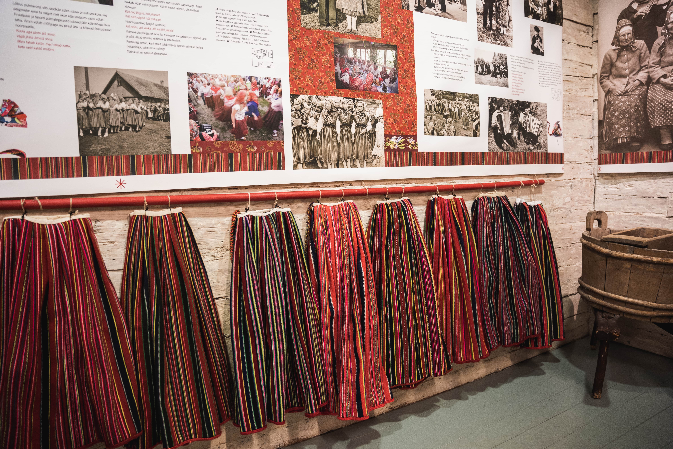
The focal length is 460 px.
depth to the wooden stool leg seen at 604,338: 2.21 meters
range to the black and white photograph seen at 122,112: 1.67 meters
the striped woolen skirt seen at 273,322 depth estimate: 1.77 meters
dist the striped woolen skirt seen at 273,322 to the black and white photograph seen at 122,112: 0.96 meters
the point at 615,35 depth estimate: 2.73 meters
